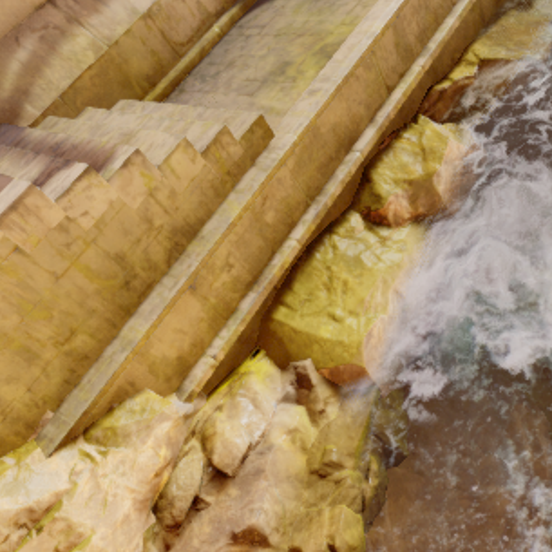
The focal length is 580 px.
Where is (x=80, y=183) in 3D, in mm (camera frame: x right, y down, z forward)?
(-1288, -623, 4349)

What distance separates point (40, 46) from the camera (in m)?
6.45

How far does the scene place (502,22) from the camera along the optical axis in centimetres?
731

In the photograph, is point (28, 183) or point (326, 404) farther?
point (326, 404)

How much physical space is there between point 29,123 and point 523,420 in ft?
18.0

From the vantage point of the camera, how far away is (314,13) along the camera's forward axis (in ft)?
21.9

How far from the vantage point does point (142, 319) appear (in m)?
4.76

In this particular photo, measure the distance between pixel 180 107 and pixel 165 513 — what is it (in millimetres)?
3760

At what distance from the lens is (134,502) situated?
179 inches

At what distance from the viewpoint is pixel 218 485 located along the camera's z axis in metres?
4.77

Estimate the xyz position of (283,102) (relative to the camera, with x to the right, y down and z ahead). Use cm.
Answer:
(13, -169, 583)

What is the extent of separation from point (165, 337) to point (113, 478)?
112 cm

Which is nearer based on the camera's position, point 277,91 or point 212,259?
point 212,259

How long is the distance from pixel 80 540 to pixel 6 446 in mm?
837

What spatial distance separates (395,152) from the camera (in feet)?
20.4

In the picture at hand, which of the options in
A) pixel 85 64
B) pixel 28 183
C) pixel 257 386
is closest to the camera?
pixel 28 183

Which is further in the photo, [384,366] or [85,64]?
[85,64]

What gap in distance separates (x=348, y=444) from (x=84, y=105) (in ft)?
14.6

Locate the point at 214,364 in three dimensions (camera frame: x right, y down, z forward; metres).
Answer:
(-0.48, 0.78, 5.14)

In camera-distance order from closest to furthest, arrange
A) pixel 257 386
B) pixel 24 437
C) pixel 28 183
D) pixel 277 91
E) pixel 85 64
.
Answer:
pixel 28 183 < pixel 24 437 < pixel 257 386 < pixel 277 91 < pixel 85 64

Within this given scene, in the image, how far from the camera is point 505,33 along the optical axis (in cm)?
710

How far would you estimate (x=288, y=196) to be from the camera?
5.48 m

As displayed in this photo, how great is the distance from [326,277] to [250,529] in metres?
2.34
